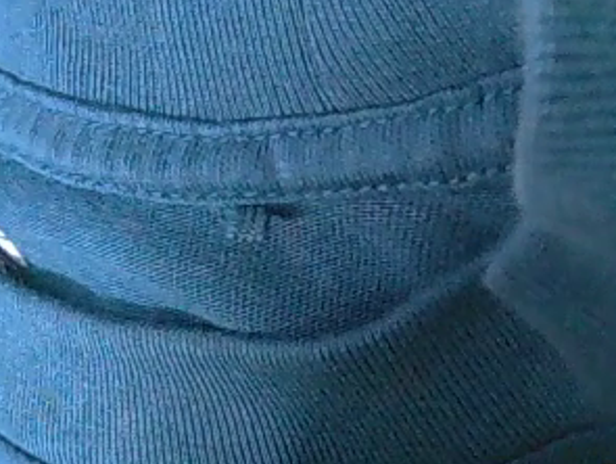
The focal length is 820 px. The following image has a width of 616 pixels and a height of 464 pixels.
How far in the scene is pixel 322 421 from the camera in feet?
0.309

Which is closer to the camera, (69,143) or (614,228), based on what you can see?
(614,228)

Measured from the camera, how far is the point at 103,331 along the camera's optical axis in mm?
108

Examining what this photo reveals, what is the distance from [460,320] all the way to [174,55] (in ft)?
0.142

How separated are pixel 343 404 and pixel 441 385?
0.012 metres

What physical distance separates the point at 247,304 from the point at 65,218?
2.9 centimetres

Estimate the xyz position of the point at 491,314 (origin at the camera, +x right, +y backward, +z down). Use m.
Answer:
(0.020, -0.086, 0.009)

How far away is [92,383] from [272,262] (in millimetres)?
32

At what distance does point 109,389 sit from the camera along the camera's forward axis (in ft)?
0.355

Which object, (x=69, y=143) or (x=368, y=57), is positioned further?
(x=69, y=143)

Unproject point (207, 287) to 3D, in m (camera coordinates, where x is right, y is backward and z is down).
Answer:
(-0.011, -0.098, 0.006)

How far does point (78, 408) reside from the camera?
4.39 inches

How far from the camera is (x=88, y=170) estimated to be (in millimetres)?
102

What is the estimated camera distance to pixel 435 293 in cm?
8.8

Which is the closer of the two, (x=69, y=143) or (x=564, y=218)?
(x=564, y=218)

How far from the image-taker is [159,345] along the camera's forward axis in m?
0.104

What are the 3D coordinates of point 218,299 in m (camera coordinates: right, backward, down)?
(-0.010, -0.098, 0.008)

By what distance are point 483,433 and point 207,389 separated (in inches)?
1.30

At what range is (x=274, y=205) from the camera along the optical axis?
0.093 m

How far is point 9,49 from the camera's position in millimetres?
110

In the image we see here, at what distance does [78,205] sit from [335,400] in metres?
0.042
